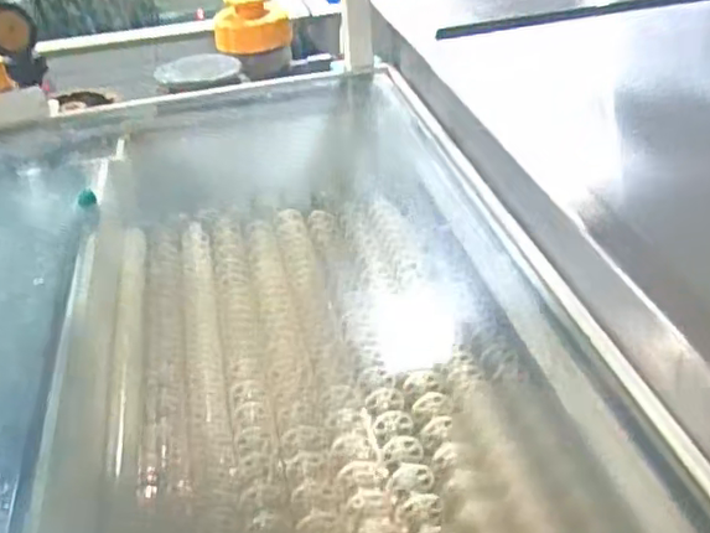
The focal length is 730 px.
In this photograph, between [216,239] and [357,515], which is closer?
[357,515]

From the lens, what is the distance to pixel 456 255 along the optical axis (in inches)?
36.04

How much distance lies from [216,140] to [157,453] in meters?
0.506

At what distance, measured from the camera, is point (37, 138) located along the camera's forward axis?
1.016 meters

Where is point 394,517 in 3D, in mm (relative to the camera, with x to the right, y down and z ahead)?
(34, 216, 617)

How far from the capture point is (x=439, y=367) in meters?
0.765

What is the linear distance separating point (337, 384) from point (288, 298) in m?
0.166

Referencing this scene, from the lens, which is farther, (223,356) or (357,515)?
(223,356)

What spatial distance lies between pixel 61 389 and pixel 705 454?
0.507 m

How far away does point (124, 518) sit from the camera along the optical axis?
0.586m

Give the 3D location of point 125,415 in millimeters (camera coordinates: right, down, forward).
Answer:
(-230, 150, 719)

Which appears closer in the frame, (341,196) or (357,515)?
(357,515)

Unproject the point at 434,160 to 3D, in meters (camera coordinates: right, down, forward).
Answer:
(0.094, -0.125, 0.897)

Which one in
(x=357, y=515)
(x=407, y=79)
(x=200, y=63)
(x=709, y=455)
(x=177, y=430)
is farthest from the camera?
(x=200, y=63)

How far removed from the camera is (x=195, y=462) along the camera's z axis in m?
0.688

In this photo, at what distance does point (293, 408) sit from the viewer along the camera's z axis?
732 mm

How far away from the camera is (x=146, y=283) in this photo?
92.2 cm

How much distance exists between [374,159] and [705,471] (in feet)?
2.533

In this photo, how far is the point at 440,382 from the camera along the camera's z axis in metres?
0.745

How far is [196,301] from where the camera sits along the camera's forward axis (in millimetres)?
884

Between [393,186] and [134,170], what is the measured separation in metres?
0.363

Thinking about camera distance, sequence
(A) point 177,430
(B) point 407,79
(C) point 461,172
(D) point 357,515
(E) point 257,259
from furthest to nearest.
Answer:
(B) point 407,79, (E) point 257,259, (C) point 461,172, (A) point 177,430, (D) point 357,515

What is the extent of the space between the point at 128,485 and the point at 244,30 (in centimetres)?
85.1
